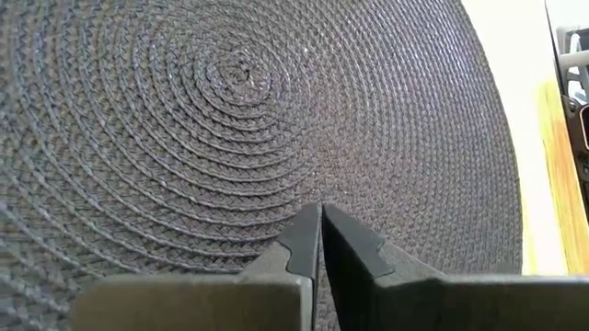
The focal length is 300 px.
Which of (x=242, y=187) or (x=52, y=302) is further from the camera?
(x=242, y=187)

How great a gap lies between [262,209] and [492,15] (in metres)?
0.301

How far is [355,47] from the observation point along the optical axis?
0.172 metres

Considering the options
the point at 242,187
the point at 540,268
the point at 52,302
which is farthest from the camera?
the point at 540,268

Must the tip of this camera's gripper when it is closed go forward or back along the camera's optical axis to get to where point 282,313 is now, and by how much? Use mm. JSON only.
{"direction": "back", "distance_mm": 75}

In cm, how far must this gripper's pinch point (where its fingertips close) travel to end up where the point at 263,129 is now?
4.9

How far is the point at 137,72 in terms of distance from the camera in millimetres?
112

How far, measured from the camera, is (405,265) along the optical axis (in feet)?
0.206

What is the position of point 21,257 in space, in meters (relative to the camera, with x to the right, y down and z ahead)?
(-0.075, 0.025, 0.080)

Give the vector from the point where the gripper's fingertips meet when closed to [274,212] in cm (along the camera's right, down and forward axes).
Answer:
(-1.9, 0.0, 1.5)

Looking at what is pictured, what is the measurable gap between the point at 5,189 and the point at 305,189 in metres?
0.100

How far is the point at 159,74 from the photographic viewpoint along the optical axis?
117 mm

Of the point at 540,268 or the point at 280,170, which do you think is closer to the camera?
the point at 280,170

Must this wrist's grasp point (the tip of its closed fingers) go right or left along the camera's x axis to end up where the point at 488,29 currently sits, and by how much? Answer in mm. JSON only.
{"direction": "right", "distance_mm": 162}

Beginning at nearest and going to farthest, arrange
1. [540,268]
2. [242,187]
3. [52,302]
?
[52,302], [242,187], [540,268]

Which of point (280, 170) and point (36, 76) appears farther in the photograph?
point (280, 170)

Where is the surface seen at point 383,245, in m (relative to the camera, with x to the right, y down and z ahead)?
(0.021, 0.019, 0.072)

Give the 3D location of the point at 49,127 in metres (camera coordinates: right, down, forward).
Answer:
(-0.078, -0.013, 0.092)

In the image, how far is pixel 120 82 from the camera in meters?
0.108

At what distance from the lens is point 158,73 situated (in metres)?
0.116

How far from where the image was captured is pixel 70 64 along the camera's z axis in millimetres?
101

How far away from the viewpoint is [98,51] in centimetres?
10.7

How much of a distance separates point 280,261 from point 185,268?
0.173ft

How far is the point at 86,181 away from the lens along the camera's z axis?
0.093 metres

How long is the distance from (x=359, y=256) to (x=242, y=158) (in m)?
0.072
